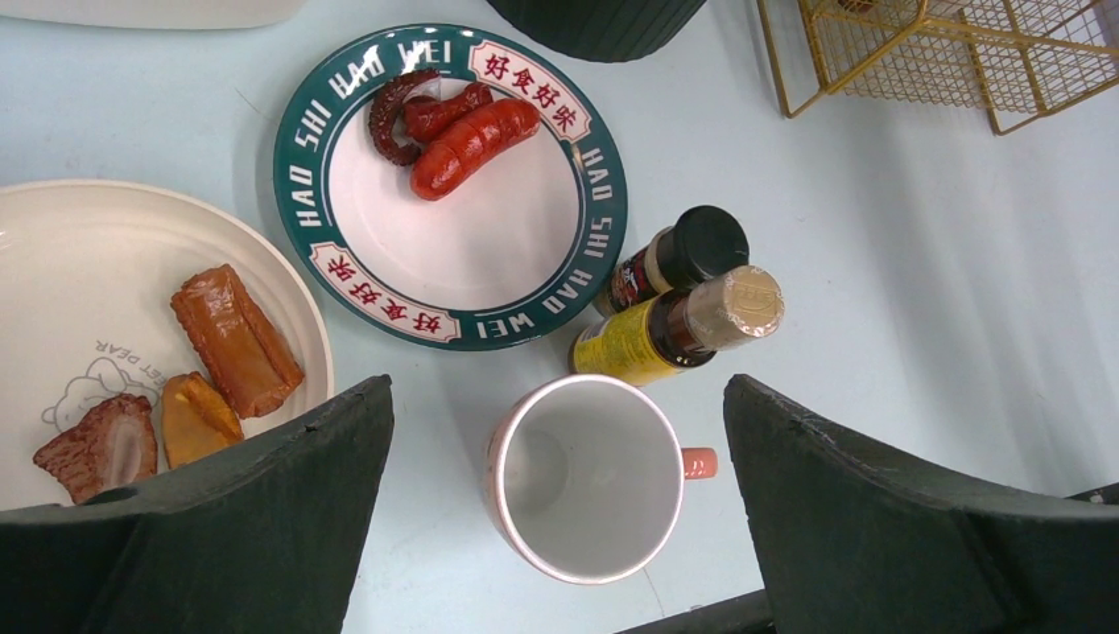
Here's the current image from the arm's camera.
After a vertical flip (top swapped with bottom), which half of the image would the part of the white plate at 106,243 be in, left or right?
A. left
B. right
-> A
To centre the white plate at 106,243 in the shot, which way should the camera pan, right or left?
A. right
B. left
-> B
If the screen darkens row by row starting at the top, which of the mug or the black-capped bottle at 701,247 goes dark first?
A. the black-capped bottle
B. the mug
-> A
